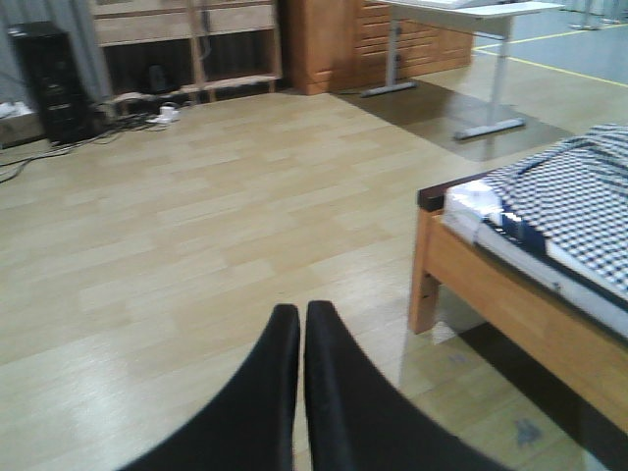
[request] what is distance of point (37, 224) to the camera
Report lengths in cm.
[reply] ~203.3 centimeters
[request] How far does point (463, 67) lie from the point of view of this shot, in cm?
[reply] ~406.4 centimeters
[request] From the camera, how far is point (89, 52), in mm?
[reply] ~3052 millimeters
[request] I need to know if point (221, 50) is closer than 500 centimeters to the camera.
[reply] Yes
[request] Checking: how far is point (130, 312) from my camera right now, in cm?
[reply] ~153.2 centimeters
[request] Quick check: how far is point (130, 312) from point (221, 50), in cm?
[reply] ~249.9 centimeters
